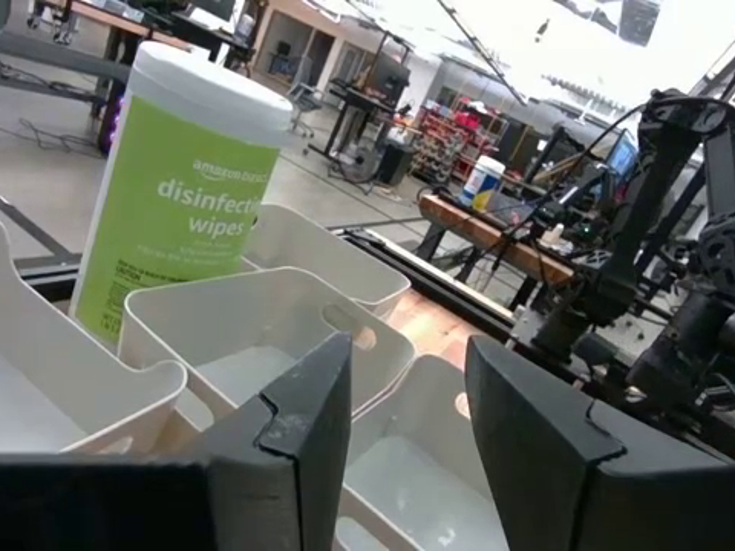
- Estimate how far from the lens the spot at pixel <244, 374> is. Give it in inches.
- 15.9 inches
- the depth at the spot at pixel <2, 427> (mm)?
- 270 millimeters
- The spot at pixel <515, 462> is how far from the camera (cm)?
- 8.0 centimeters
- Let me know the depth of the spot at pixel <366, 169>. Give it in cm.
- 505.2 centimeters
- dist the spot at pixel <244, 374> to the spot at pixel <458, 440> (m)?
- 0.180 meters
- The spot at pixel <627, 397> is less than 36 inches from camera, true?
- yes
